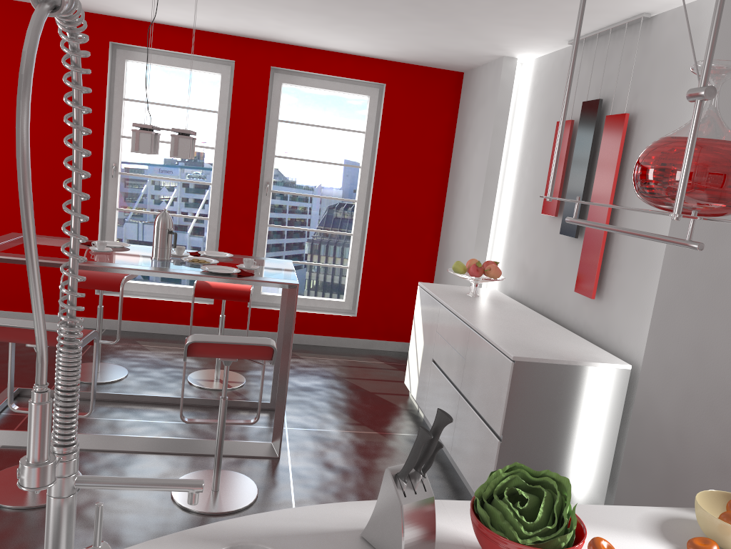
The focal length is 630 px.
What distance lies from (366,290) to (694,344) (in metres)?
3.64

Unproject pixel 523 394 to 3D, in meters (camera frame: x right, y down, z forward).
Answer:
(0.74, 0.57, 2.98)

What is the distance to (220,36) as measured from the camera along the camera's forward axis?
5.26m

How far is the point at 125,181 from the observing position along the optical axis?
215 inches

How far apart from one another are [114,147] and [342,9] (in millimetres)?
2514

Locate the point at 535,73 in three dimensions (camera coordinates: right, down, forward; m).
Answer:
(1.24, -1.47, 4.65)

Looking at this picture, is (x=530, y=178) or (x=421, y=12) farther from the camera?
(x=530, y=178)

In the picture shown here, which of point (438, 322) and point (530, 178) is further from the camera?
point (530, 178)

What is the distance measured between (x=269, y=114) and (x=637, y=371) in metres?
3.78

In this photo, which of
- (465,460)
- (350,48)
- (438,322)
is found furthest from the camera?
(350,48)

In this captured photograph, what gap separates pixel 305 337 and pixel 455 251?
1577 mm

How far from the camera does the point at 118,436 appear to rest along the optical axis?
346 cm

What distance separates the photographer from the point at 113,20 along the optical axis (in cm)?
511

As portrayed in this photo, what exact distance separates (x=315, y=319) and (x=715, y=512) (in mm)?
4457

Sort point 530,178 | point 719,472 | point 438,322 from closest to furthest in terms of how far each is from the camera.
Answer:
point 719,472 → point 438,322 → point 530,178

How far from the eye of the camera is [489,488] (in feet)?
4.19

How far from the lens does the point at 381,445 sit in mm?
3876

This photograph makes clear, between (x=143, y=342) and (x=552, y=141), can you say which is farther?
(x=143, y=342)

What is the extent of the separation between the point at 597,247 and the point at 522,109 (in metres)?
1.74

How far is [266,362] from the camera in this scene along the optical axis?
5.17 m

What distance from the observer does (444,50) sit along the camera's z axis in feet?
15.7

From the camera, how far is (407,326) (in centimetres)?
598

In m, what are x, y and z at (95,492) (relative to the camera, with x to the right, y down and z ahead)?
(-1.27, 1.02, 2.97)
